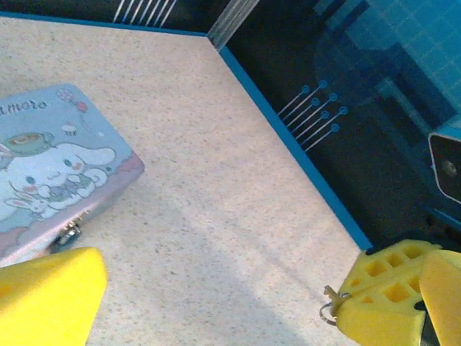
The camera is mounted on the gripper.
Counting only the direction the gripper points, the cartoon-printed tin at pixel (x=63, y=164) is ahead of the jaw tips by 7 in.
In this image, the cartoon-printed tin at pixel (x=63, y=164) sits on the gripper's left.
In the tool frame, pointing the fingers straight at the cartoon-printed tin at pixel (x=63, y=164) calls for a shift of 7 in left and 3 in down.
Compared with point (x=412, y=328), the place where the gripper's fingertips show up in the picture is higher.
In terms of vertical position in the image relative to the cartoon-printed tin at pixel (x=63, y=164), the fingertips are further down.
